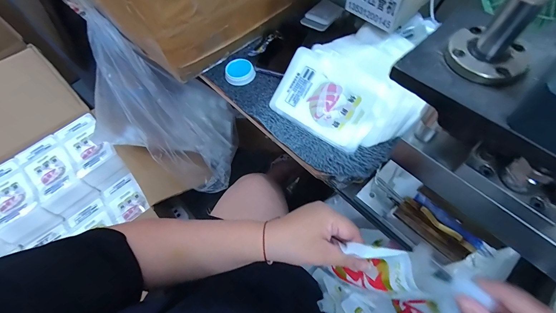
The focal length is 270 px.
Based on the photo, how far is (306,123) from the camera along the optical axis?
507mm

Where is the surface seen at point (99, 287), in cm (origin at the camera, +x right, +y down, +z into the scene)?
(-21.5, 15.8, 32.5)

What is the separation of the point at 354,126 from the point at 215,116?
498mm

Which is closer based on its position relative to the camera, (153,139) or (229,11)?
(229,11)

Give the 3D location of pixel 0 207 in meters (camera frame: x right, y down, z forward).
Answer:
(-0.838, 0.153, 0.818)

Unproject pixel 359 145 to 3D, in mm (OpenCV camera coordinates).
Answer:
(142, -19, 474)

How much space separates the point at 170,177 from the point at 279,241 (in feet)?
1.861

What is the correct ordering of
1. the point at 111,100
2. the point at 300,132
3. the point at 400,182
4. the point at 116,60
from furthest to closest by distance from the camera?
1. the point at 111,100
2. the point at 116,60
3. the point at 300,132
4. the point at 400,182

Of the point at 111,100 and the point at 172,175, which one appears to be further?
the point at 172,175

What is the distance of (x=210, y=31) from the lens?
523 millimetres

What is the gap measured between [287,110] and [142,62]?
361mm

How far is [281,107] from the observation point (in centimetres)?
51.6

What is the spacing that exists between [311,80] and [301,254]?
31.1 centimetres

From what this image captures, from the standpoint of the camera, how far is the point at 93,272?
1.048 ft

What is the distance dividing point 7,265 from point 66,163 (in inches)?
29.94

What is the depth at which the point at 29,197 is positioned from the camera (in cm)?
82.9

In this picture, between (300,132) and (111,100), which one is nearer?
(300,132)

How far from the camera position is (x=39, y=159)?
0.867 meters

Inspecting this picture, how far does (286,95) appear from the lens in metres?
0.516

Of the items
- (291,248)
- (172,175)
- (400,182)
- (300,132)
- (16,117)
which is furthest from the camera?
(16,117)

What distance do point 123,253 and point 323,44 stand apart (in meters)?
0.470

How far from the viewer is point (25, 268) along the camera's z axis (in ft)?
0.888

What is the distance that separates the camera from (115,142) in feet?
2.625
